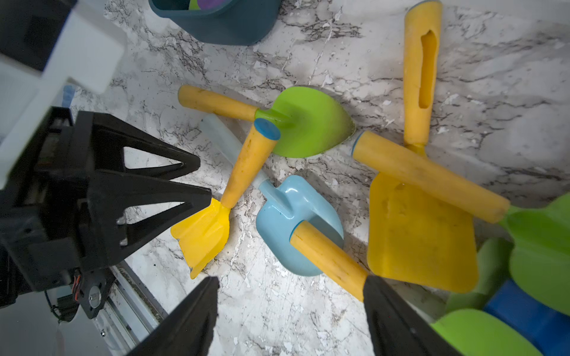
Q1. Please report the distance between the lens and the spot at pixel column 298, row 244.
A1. It's about 176mm away.

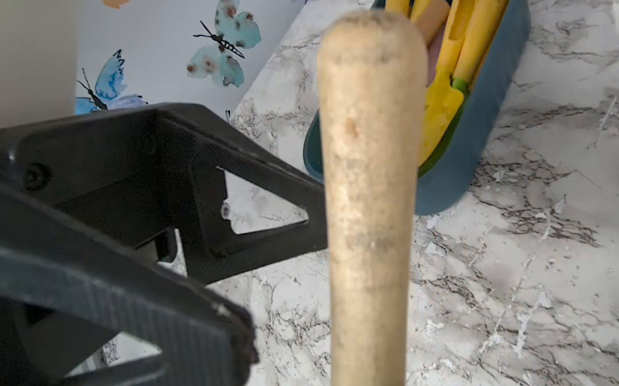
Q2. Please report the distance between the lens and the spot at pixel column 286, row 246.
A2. It's about 152mm away.

